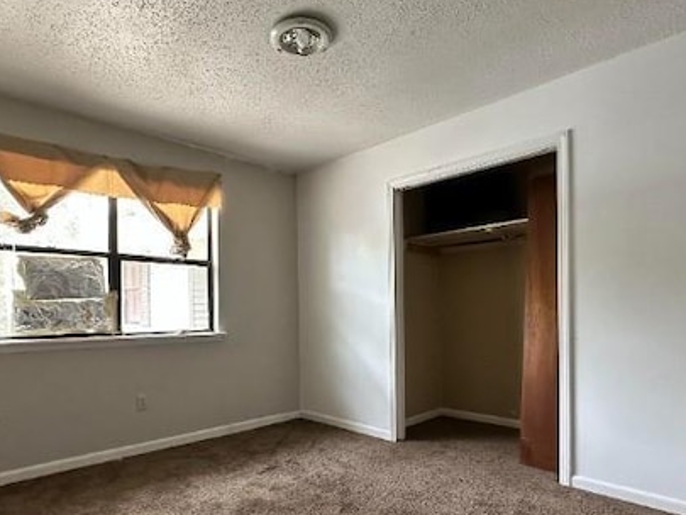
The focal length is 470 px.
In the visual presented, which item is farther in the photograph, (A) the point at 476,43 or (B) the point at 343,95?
(B) the point at 343,95

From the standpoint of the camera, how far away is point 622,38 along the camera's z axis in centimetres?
251

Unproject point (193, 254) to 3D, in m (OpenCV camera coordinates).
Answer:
(-1.21, 0.00, 3.78)

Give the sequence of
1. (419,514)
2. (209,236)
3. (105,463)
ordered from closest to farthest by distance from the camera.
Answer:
(419,514) → (105,463) → (209,236)

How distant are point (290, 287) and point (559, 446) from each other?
2565mm

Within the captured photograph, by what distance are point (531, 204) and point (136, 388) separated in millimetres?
2968

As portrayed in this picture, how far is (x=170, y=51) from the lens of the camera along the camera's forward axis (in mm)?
2485

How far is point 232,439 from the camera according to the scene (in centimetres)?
354

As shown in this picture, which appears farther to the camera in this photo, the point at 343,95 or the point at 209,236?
the point at 209,236

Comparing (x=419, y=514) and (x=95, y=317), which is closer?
(x=419, y=514)

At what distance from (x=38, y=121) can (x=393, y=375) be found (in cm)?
297

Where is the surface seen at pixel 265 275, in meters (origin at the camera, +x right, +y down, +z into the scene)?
(-0.70, 0.18, 4.17)

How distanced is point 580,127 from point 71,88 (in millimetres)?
2914

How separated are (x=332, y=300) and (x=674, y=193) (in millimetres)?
2486

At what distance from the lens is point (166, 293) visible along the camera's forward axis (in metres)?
3.60

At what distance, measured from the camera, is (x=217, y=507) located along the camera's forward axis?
2.29 metres

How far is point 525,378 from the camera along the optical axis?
10.1 feet

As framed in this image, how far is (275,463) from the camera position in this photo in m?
2.99

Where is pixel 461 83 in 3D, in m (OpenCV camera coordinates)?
(0.68, -0.98, 2.92)

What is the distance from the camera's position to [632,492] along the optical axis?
2.38 meters

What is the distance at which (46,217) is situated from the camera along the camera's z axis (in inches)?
116

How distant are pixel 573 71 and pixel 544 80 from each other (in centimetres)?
15

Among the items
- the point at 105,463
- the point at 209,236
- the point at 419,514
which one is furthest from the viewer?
the point at 209,236
